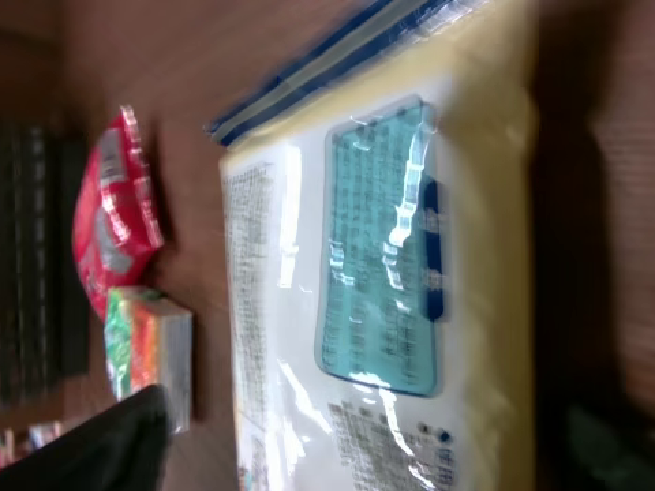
For a straight-on approach to the packet at pixel (374, 176), shift the end effector 0.3 centimeters right and 4.4 centimeters up.
The gripper's remaining advance to be level with the packet at pixel (374, 176) is 2.3 centimeters.
